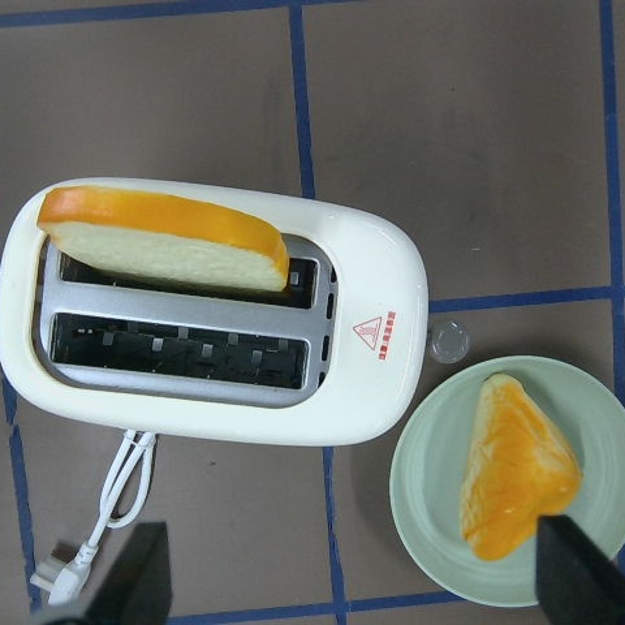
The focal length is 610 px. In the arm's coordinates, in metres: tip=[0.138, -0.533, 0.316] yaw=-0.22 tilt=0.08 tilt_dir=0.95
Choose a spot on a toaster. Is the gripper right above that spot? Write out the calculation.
Toaster: pixel (314, 363)
Where the gripper would land: (318, 415)
Offset right in the picture ≈ -0.001 m
Offset up in the picture ≈ 0.026 m
Picture right, in the arm's axes = (cos(yaw), sin(yaw)) = (cos(-0.22), sin(-0.22)) = (0.976, -0.218)
Picture up, in the arm's axes = (-sin(yaw), cos(yaw)) = (0.218, 0.976)
Move = offset right · picture right + offset up · picture up = -0.001 · (0.976, -0.218) + 0.026 · (0.218, 0.976) = (0.005, 0.026) m
New position = tip + move = (0.138, -0.533) + (0.005, 0.026) = (0.143, -0.507) m
Length of the move = √(0.005² + 0.026²) = 0.026 m
Lined up (within 0.02 m)? 0.026 ≥ 0.02, so no
